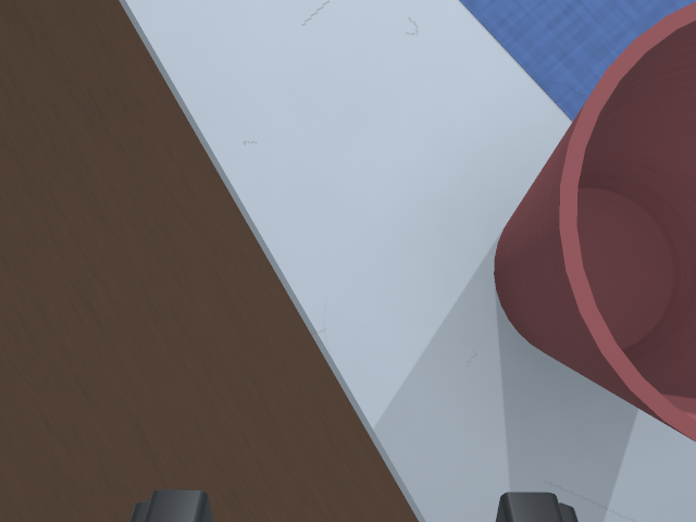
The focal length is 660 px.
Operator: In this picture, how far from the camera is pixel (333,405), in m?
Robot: It's 1.080 m away.
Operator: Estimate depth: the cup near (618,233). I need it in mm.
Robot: The depth is 210 mm.
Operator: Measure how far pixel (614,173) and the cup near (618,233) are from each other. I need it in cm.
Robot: It comes to 2.2 cm.
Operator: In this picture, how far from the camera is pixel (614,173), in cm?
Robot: Its depth is about 19.8 cm.
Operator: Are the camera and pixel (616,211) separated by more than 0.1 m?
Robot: Yes
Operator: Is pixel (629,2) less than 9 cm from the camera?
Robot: No
